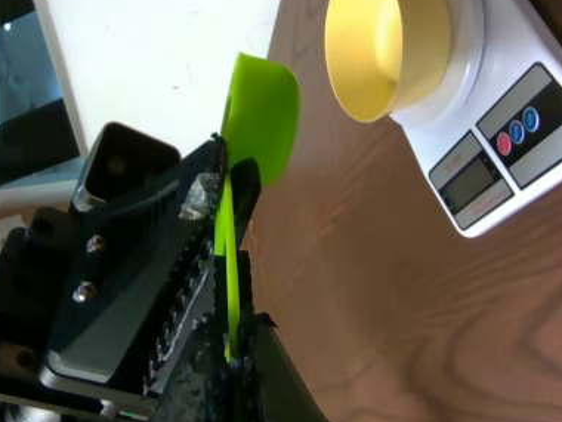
Pushed sideways the short way to the frame's border, which border does the red button at (503, 135) hit, left or right?
Answer:
right
Which half, bottom or top, does the blue button at (533, 119) occupy after the frame is given a three-quarter turn clockwise?
Answer:
top
